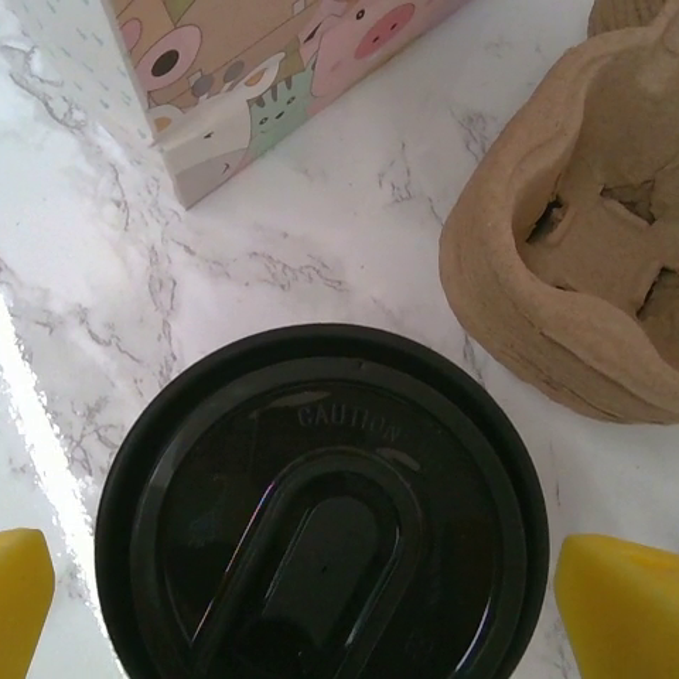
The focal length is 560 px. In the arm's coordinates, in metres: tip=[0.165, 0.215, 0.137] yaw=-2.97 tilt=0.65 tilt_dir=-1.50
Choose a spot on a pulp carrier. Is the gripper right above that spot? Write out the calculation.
Pulp carrier: at (613, 283)
Going straight down, the gripper lands at: (300, 547)
Error right in the picture ~ 0.114 m
Error up in the picture ~ 0.076 m
Picture right, in the arm's axes = (cos(yaw), sin(yaw)) = (cos(-2.97), sin(-2.97)) = (-0.985, -0.171)
Picture up, in the arm's axes = (-sin(yaw), cos(yaw)) = (0.171, -0.985)
Move = error right * picture right + error up * picture up = 0.114 * (-0.985, -0.171) + 0.076 * (0.171, -0.985) = (-0.099, -0.094) m
New position = tip + move = (0.165, 0.215) + (-0.099, -0.094) = (0.066, 0.121) m
Distance to move = sqrt((-0.099)**2 + (-0.094)**2) = 0.137 m
Lined up (within 0.02 m)? 0.137 >= 0.02, so no
